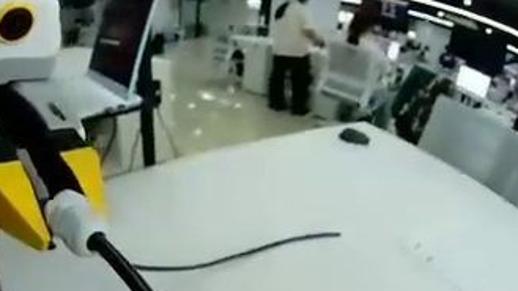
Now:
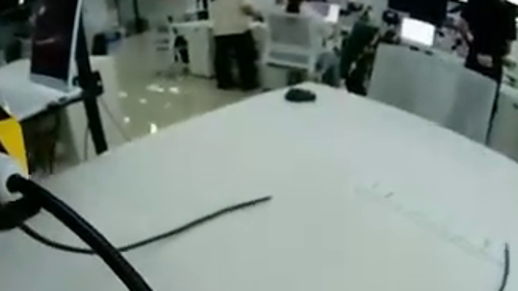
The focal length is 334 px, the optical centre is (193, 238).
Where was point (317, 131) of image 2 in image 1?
[366, 177]
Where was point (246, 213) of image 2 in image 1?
[287, 252]
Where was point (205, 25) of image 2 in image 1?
[265, 43]
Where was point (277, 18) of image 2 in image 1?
[338, 47]
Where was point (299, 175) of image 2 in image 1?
[345, 223]
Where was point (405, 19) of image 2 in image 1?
[462, 66]
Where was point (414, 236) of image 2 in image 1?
out of view
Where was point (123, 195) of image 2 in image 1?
[168, 215]
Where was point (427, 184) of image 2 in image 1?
[465, 250]
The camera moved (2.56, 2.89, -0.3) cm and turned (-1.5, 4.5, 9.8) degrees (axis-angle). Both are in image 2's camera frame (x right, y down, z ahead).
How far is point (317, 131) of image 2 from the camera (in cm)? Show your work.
Same point in image 1: (366, 177)
Lens distortion: too large to triangulate
Depth by eye ≈ 71.8 cm
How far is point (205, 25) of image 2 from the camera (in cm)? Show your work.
Same point in image 1: (265, 43)
Lens distortion: too large to triangulate
Depth by eye ≈ 342.2 cm
